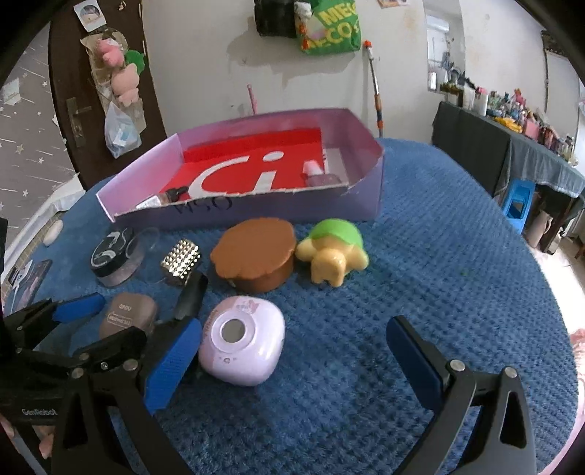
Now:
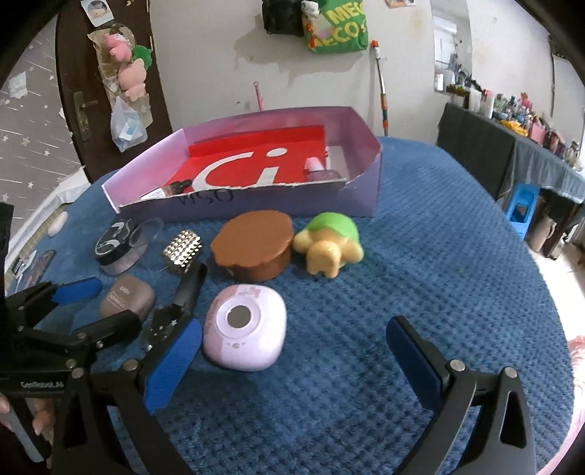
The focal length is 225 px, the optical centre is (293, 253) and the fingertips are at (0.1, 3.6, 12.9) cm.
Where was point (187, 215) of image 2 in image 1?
[184, 223]
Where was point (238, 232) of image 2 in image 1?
[238, 241]
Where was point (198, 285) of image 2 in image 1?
[199, 296]
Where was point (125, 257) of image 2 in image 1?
[122, 268]
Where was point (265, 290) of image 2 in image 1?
[263, 302]
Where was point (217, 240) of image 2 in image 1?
[217, 250]
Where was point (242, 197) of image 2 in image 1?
[240, 204]
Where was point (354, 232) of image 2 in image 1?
[358, 238]
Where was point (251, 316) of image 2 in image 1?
[245, 329]
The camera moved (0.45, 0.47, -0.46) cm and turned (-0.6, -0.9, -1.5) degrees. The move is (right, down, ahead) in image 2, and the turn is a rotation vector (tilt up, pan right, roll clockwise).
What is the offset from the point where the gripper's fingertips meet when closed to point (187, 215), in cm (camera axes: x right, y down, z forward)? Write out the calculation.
Same point in image 1: (184, 223)
Lens distortion: small
With the camera's turn undone = (184, 223) rotated by (0.6, 0.9, 1.5) degrees = (189, 218)
Parallax in y = 218 - 215 = 3 px, too small to triangulate
Depth by eye ≈ 21.2 cm
Right of the camera ≈ -11.0 cm
Down from the camera ≈ -4.0 cm
From the fingertips = (right, down, depth) - fingertips = (-11.0, -4.0, 21.2) - (0.1, 3.6, 12.9) = (-11.1, -7.6, 8.3) cm
Between the fingers? no
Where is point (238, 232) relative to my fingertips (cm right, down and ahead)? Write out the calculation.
Same point in image 1: (238, 241)
Lens distortion: small
With the camera's turn undone = (238, 241) rotated by (0.6, 0.9, 1.5) degrees = (242, 237)
Parallax in y = 237 - 232 = 5 px, too small to triangulate
Depth by eye ≈ 16.3 cm
Right of the camera = (x - centre x) · depth / focal length = (238 - 293) · 16.3 / 225 = -4.0 cm
Down from the camera = (y - centre y) · depth / focal length = (232 - 253) · 16.3 / 225 = -1.5 cm
From the fingertips = (right, down, depth) - fingertips = (-4.0, -1.5, 16.3) - (0.1, 3.6, 12.9) = (-4.1, -5.1, 3.4) cm
Between the fingers? no
